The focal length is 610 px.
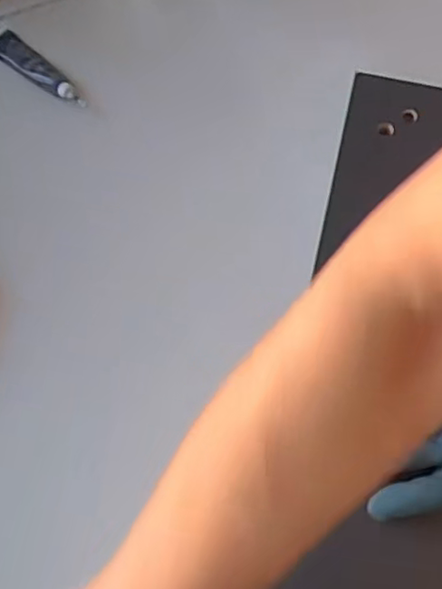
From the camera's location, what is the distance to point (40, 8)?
21.40 inches

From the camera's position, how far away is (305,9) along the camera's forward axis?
580mm

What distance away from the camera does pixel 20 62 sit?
52.4 centimetres

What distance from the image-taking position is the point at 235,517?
0.236 meters

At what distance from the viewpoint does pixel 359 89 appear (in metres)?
0.519

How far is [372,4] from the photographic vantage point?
1.883 feet

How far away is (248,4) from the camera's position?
0.588 metres

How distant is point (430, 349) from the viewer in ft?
0.723

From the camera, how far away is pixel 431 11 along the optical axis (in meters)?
0.550
